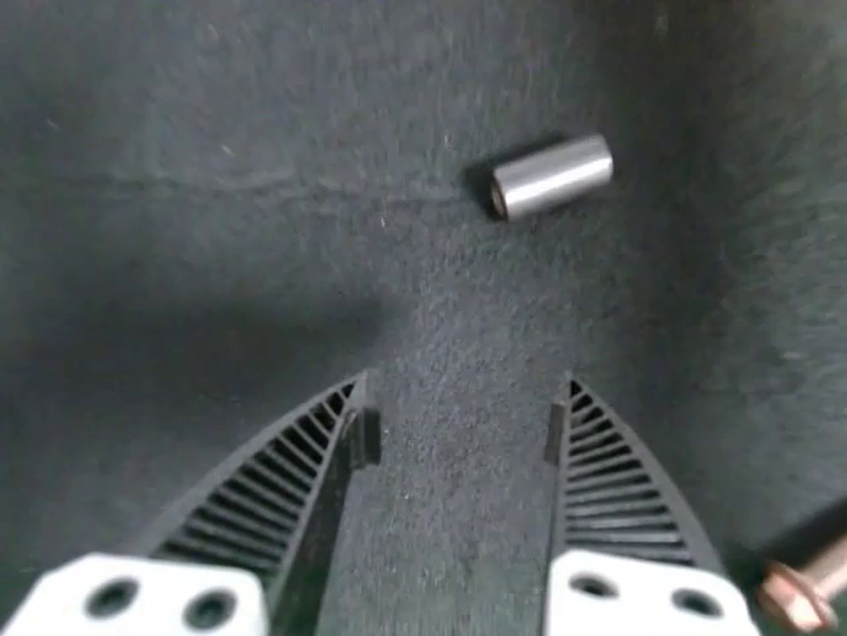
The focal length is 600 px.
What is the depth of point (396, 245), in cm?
19.3
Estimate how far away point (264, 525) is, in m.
0.090
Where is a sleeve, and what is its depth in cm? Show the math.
Location: (553, 176)
Edges: (491, 198), (610, 155)
Apparent size = sqrt((610 - 491)**2 + (198 - 155)**2) = 127 px
True size ~ 3.8 cm
Depth = focal length * true size / apparent size = 600 * 3.8 / 127 = 18.0 cm
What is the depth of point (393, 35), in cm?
20.7
